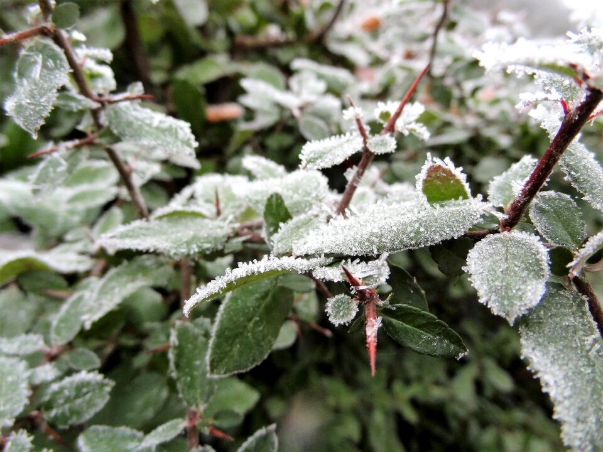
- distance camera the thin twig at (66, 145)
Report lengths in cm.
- approx. 10.8 centimeters
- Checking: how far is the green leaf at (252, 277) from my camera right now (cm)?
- approx. 8.0 centimeters
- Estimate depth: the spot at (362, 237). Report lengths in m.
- approx. 0.077 meters
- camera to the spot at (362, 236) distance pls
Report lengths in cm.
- approx. 7.7 centimeters
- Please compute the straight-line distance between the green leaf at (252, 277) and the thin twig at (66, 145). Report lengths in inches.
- approx. 2.2 inches
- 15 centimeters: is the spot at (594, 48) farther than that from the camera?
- no
